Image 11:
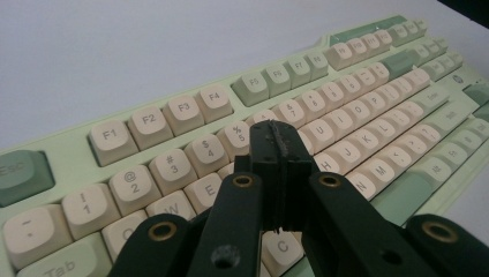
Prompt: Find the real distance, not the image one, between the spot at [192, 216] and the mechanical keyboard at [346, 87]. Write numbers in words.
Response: one hundred thirty-two millimetres

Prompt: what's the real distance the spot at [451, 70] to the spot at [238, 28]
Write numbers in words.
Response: two hundred three millimetres

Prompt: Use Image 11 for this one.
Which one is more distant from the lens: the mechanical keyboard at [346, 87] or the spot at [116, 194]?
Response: the mechanical keyboard at [346, 87]

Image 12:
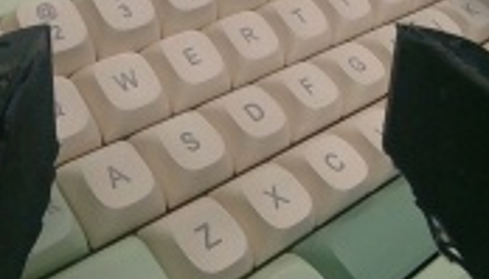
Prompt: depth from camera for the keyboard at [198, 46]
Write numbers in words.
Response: one hundred forty-six millimetres

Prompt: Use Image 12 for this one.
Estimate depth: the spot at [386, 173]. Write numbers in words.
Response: one hundred fifty-one millimetres

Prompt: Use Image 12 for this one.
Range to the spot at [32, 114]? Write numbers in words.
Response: seventy-nine millimetres

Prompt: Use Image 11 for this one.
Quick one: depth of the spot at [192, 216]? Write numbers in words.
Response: one hundred nine millimetres

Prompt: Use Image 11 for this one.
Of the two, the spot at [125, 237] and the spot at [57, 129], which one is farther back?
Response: the spot at [57, 129]

